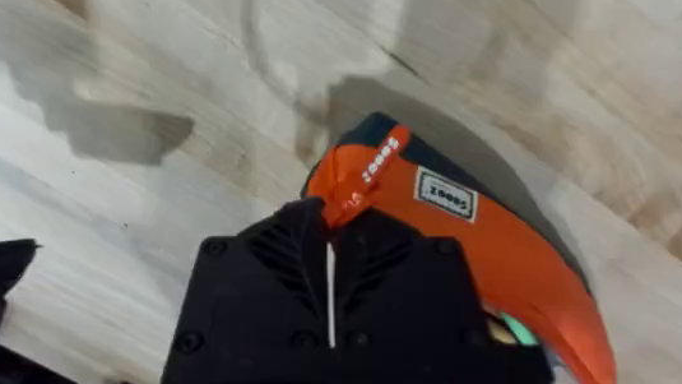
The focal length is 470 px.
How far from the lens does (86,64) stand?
293 millimetres

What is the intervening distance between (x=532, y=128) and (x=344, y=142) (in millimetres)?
129

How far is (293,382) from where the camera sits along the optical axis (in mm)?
111

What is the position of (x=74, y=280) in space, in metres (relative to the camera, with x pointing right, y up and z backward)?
(-0.229, -0.076, -0.396)

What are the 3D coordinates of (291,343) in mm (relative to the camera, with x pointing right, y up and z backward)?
(-14, -41, -127)

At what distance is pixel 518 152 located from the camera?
0.293 meters

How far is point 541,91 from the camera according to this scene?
10.69 inches

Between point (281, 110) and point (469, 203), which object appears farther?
point (281, 110)

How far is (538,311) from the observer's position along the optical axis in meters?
0.218

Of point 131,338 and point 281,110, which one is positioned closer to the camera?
point 281,110

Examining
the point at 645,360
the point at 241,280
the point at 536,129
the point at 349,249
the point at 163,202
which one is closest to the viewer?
the point at 241,280

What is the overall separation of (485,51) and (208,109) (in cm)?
17.4

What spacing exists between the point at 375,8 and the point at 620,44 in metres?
0.134

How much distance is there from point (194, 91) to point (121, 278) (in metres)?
0.190

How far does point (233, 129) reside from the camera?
1.003 ft

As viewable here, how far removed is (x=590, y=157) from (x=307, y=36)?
18.7 centimetres

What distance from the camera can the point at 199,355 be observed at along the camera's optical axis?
0.408 feet

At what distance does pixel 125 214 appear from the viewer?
353mm

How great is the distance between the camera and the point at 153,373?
449 mm

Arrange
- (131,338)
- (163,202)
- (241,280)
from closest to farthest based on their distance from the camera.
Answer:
(241,280) → (163,202) → (131,338)

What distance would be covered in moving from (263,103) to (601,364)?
0.232 meters

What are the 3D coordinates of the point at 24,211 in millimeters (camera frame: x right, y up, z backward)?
(-251, -15, -363)

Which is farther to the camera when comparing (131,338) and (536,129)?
(131,338)
